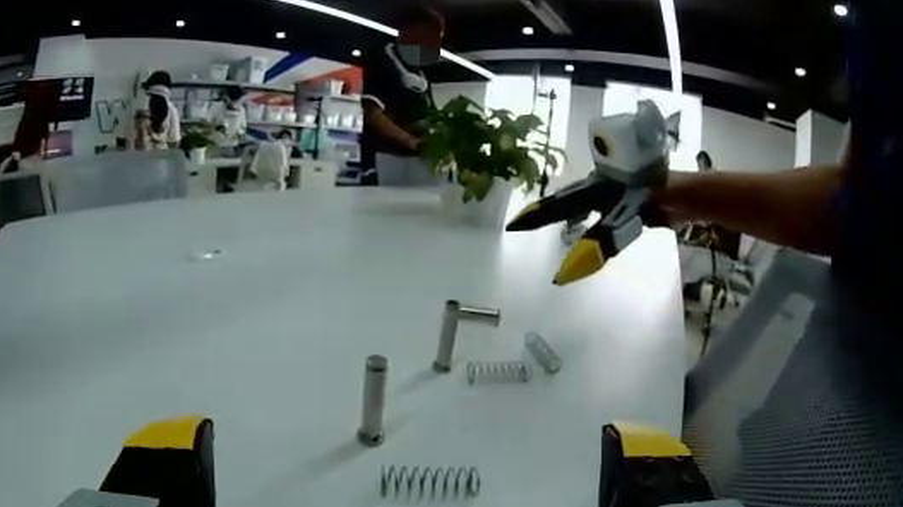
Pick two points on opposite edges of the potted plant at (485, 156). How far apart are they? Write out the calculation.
True size ≈ 27.7 cm
Endpoints: (436, 111), (515, 184)
Size in the image = √((515 − 436)² + (184 − 111)²) = 108 px
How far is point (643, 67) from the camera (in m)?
3.761
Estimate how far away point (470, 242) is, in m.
0.730
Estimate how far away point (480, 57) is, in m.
5.168
